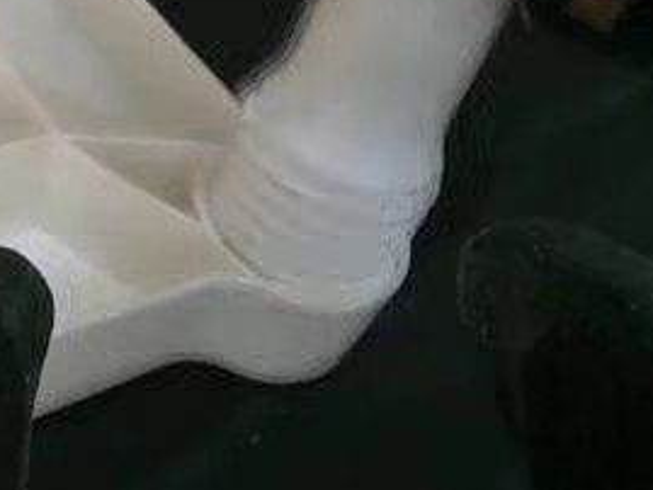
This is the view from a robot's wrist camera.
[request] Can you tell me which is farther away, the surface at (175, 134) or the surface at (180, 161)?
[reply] The surface at (175, 134).
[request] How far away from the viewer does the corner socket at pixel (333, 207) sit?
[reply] ~0.240 metres.
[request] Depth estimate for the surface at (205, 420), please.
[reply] ~0.257 metres.
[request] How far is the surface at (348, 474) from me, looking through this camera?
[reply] ~0.261 metres.
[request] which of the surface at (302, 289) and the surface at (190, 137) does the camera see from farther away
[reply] The surface at (190, 137).
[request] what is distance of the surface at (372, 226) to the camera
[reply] ~0.246 metres.
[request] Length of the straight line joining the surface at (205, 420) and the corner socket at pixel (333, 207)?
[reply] ~0.065 metres.
